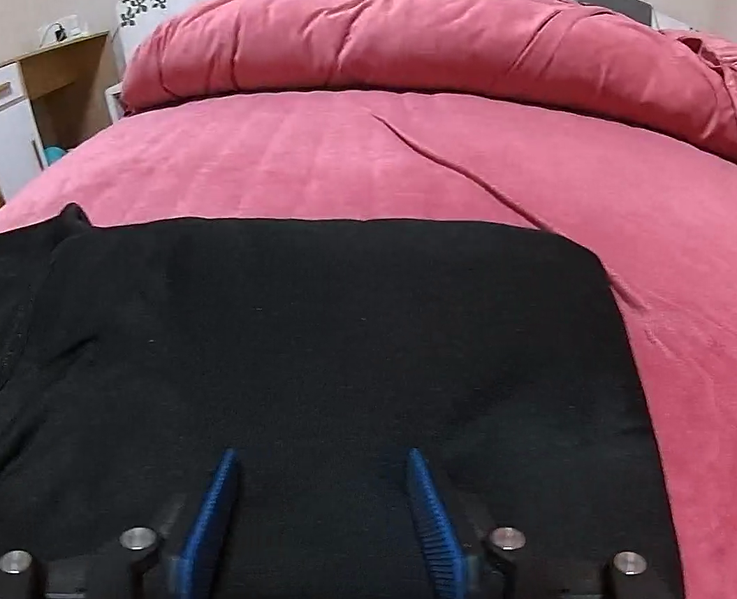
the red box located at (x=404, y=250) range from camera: Not in this picture
